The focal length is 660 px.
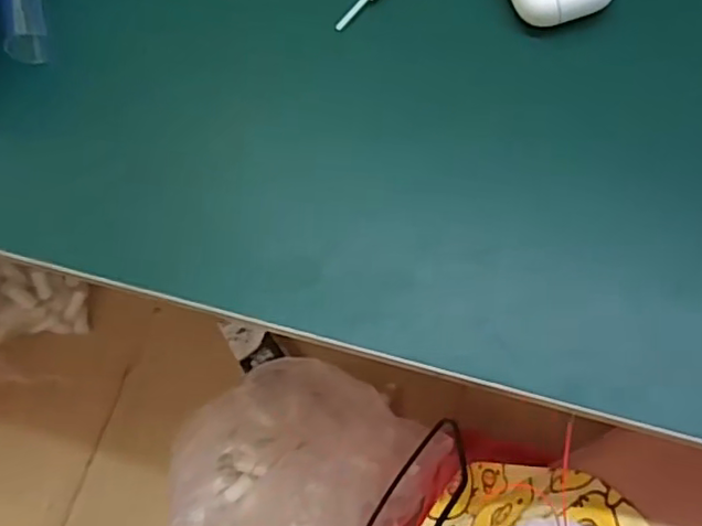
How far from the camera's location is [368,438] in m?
0.721

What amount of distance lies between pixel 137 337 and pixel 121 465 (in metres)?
0.193

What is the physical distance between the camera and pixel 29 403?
1.055 meters

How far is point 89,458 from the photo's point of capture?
3.451ft

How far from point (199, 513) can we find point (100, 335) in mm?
529

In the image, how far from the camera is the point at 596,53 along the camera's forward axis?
293 mm

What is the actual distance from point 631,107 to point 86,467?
989 millimetres

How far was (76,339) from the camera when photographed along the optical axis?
3.587 ft

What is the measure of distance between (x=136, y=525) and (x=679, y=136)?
39.46 inches

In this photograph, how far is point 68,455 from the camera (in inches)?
41.49

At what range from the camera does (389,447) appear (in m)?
0.712

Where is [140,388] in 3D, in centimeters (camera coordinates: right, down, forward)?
(-31.2, 19.3, 106.8)

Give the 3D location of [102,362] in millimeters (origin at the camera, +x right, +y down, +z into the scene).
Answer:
(-371, 153, 1078)

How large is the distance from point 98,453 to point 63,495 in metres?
0.074

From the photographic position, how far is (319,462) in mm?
697

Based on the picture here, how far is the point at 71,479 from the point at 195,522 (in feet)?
1.675

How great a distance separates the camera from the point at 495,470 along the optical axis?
0.501 meters

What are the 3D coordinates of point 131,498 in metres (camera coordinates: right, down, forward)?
(-0.321, 0.357, 1.057)
